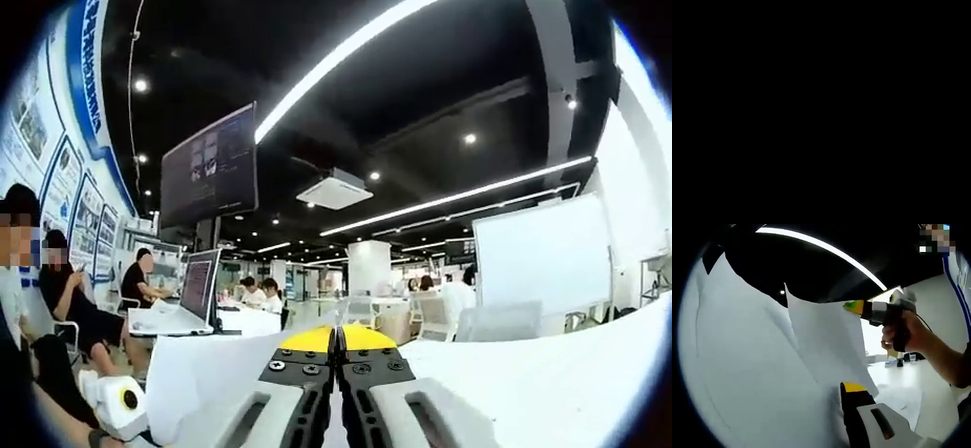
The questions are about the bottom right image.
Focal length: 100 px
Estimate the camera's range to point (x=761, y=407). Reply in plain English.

The range from the camera to point (x=761, y=407) is 4.8 cm.

